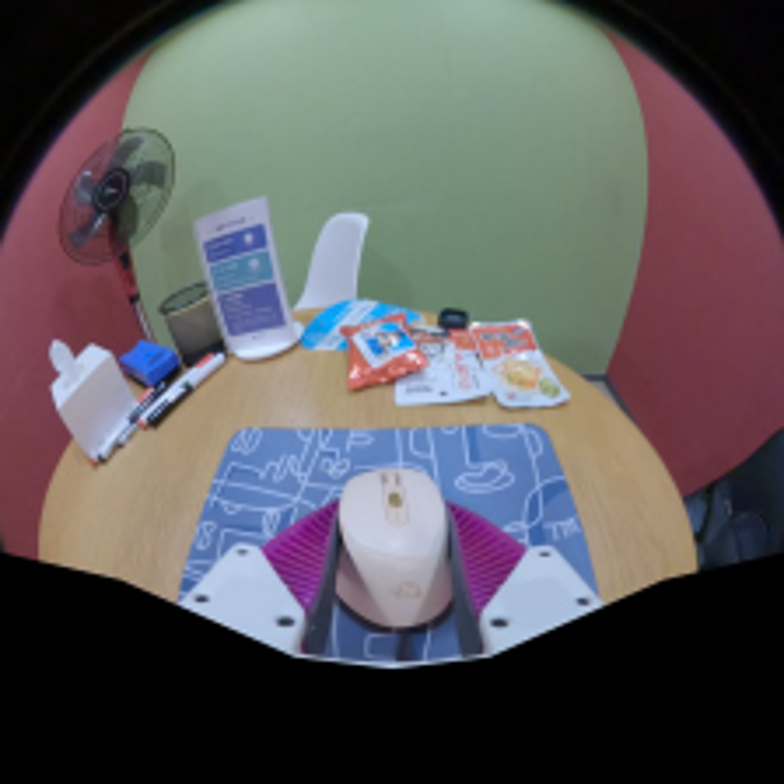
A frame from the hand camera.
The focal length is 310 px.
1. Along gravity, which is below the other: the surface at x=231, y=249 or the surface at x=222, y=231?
The surface at x=231, y=249
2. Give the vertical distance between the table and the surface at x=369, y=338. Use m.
Approximately 0.030 m
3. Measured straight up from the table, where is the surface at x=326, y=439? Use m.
Approximately 0.000 m
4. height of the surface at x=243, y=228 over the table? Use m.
Approximately 0.168 m
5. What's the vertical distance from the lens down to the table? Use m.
Approximately 0.211 m
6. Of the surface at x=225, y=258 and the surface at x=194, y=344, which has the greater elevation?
The surface at x=225, y=258
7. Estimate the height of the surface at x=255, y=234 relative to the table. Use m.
Approximately 0.157 m
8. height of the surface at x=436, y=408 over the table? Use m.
Approximately 0.000 m
